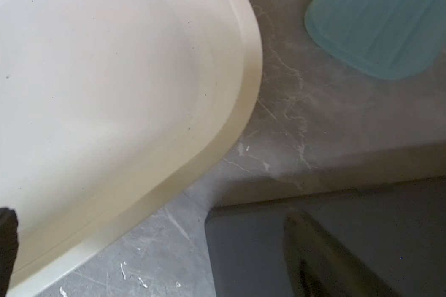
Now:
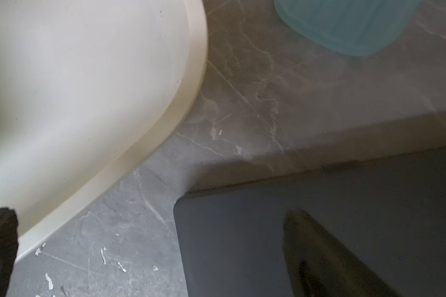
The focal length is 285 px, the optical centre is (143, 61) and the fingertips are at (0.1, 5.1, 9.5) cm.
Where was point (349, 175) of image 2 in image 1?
[382, 198]
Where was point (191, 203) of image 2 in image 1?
[221, 221]
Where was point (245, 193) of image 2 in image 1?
[274, 212]
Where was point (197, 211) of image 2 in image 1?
[227, 229]
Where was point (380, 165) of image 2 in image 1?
[412, 190]
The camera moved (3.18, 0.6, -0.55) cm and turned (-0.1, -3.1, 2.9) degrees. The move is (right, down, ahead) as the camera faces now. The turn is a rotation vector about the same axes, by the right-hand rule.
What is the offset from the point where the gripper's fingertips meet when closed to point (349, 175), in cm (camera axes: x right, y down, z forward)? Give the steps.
In image 1: (382, 198)
Lens distortion: small
Without the rotation = (382, 198) rotated by (0.1, 3.1, -2.9) degrees = (416, 191)
Shift in x = 416 - 349 = 67 px
Pixels from centre = 416 - 143 = 273 px
Depth = (focal length * move right - pixels from centre * move ahead) / shift = (285 * 3.18 - 273 * (-0.55)) / 67 = (906.3 - (-150.15)) / 67 = 1056.45 / 67 = 15.8 cm
Right of the camera ~ 11.4 cm
Down from the camera ~ 5.9 cm
From the fingertips = (right, down, depth) - fingertips = (11.4, 5.9, 15.8) - (0.1, 5.1, 9.5) = (11.3, 0.8, 6.3) cm
Would closing now pinch that exact spot? no
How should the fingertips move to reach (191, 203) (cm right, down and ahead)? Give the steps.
In image 1: (221, 221)
Lens distortion: small
Without the rotation = (221, 221) rotated by (0.1, 3.1, -2.9) degrees = (246, 218)
Shift in x = 246 - 191 = 55 px
Pixels from centre = 246 - 143 = 103 px
Depth = (focal length * move right - pixels from centre * move ahead) / shift = (285 * 3.18 - 103 * (-0.55)) / 55 = (906.3 - (-56.65)) / 55 = 962.95 / 55 = 17.5 cm
Right of the camera ~ 2.9 cm
Down from the camera ~ 8.2 cm
From the fingertips = (right, down, depth) - fingertips = (2.9, 8.2, 17.5) - (0.1, 5.1, 9.5) = (2.8, 3.1, 8.0) cm
Would closing now pinch that exact spot? no
